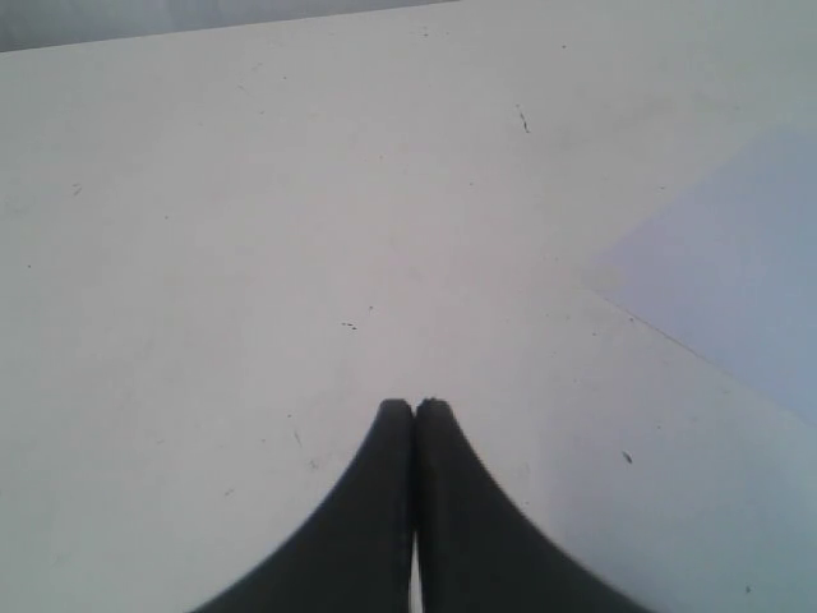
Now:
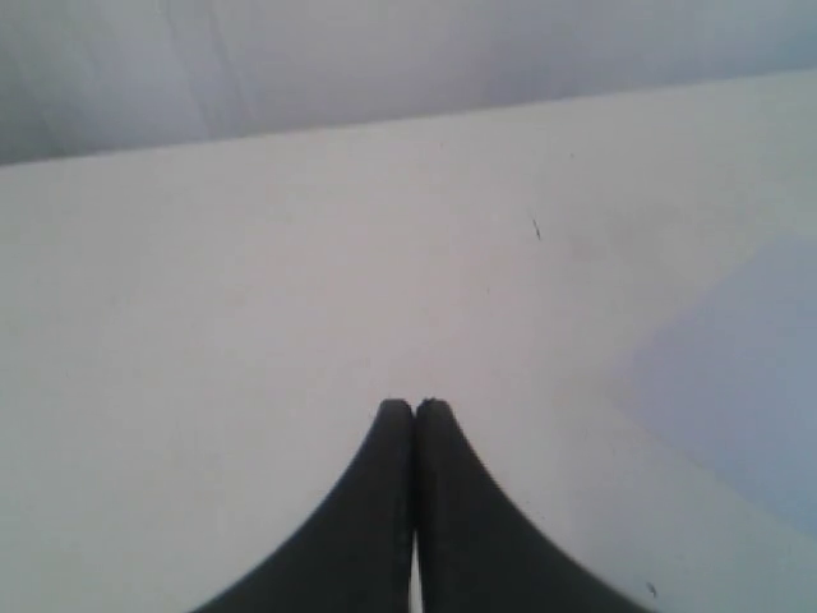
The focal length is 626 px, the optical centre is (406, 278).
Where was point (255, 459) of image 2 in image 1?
[232, 346]
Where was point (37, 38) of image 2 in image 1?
out of view
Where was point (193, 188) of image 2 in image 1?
[158, 71]
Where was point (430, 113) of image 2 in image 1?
out of view
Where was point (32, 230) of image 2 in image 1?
out of view
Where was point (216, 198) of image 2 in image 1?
[183, 82]
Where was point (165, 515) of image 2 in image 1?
[140, 401]
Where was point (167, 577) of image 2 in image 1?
[145, 460]
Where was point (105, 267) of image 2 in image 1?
[67, 155]
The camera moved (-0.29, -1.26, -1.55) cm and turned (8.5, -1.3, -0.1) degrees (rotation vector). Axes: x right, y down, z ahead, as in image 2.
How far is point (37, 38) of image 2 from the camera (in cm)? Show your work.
Same point in image 1: out of view, so can't triangulate
Depth ≈ 63.2 cm
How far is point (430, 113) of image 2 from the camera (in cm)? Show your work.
Same point in image 1: out of view, so can't triangulate
Depth ≈ 69.1 cm
